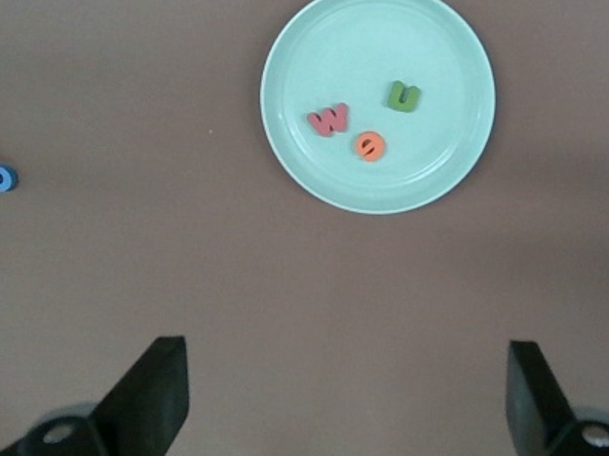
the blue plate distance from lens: 502 mm
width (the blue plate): 198 mm
